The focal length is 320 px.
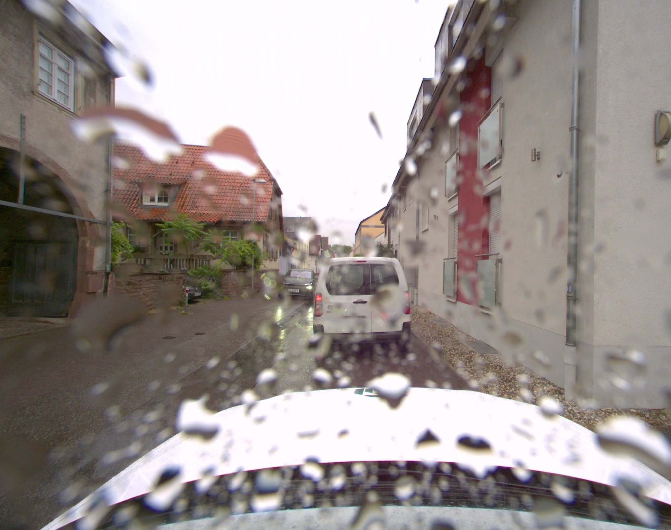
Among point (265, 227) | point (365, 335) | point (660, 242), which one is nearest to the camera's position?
point (660, 242)

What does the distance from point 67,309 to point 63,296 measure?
34 centimetres

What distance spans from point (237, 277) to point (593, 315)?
52.5 ft

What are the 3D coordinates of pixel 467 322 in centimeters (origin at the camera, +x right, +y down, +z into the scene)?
(321, 137, 735)

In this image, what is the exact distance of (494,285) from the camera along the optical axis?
6.16 m

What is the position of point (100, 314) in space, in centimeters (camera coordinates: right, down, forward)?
(-621, 132, 957)

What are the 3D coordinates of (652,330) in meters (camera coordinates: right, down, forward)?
(3.68, 0.75, 3.27)

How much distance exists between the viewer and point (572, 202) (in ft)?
11.6

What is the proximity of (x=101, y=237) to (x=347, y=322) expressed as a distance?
7.87 meters

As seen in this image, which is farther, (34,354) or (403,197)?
(403,197)

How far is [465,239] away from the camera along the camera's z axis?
7.61 meters

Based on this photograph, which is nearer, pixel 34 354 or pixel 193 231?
pixel 34 354

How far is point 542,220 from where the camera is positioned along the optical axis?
429 cm

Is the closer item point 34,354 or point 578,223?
point 578,223

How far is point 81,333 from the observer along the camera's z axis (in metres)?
7.87

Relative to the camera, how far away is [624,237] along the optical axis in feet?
10.8

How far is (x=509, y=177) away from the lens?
5.35 metres

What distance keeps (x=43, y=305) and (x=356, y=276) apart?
843cm

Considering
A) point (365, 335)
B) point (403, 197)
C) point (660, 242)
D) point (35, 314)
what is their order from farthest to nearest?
point (403, 197)
point (35, 314)
point (365, 335)
point (660, 242)

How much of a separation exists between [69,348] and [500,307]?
7825 mm

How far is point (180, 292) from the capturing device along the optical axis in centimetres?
1289

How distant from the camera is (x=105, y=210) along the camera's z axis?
9771 mm

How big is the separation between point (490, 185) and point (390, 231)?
62.6 ft
